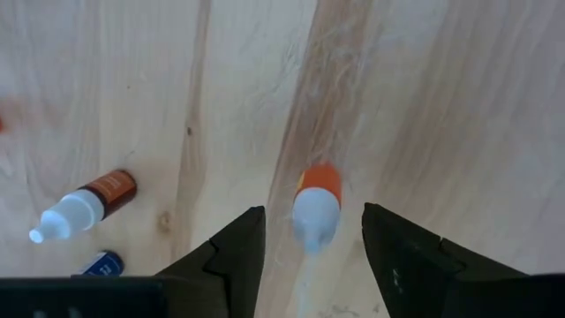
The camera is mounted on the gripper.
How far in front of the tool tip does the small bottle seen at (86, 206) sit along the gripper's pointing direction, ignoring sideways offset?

0.4 in forward.

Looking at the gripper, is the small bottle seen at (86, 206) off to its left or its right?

Left, judging by the image.

